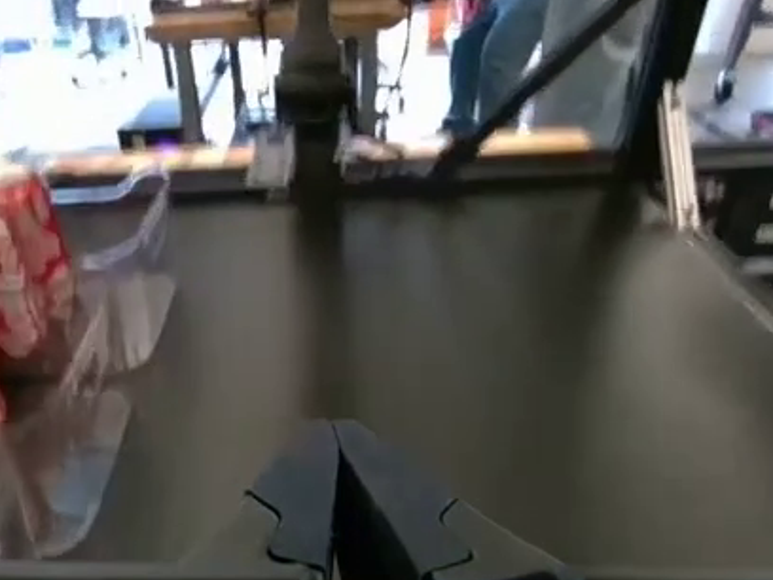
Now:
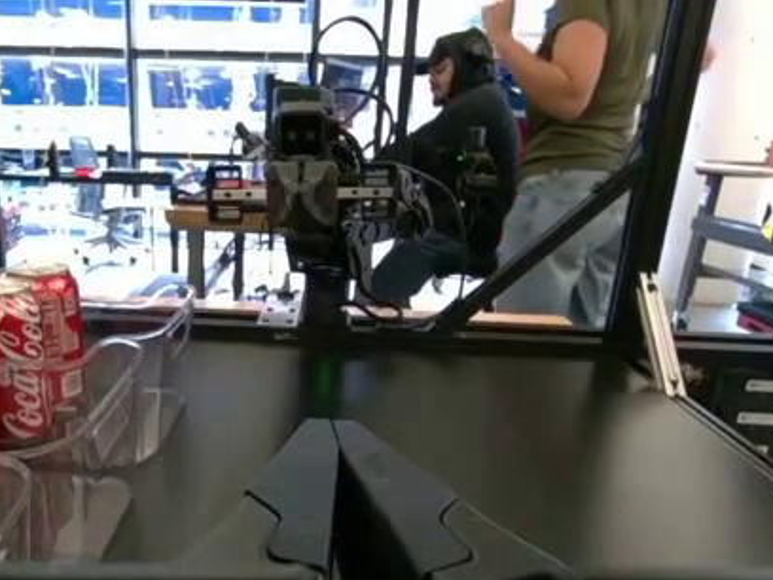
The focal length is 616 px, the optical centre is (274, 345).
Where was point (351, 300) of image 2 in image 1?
[345, 146]
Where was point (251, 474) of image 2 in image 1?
[245, 371]
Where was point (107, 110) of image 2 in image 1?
out of view
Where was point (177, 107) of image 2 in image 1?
out of view
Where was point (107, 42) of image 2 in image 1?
out of view
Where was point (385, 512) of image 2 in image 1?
on the gripper
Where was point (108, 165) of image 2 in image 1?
out of view
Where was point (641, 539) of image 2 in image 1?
[624, 414]
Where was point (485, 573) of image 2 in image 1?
on the gripper
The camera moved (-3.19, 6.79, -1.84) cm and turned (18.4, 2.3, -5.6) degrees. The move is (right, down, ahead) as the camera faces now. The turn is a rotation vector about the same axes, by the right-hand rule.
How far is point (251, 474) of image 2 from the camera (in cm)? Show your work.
Match in image 1: (245, 371)
Lens distortion: small
Corrected for the turn = (245, 371) rotated by (-18.4, -2.3, 5.6) degrees = (204, 575)
Disparity in y = 575 - 474 = 101 px
Pixels from centre = 575 - 345 = 230 px
Depth = (focal length · move down - pixels from centre · move ahead) / disparity = (616 · 6.79 - 230 · (-1.84)) / 101 = (4182.64 - (-423.2)) / 101 = 4605.84 / 101 = 45.6 cm
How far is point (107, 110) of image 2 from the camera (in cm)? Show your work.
Match in image 1: out of view, so can't triangulate
Depth ≈ 368.3 cm
